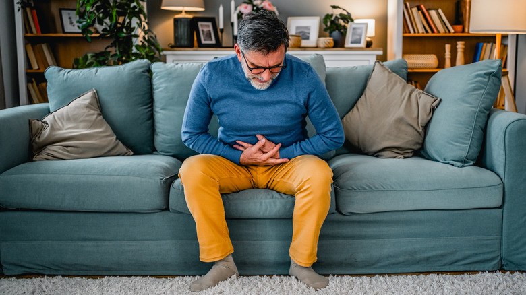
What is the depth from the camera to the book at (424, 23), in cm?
431.6
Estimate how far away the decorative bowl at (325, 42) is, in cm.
420.5
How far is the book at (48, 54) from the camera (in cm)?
421.1
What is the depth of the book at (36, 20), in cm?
407.4
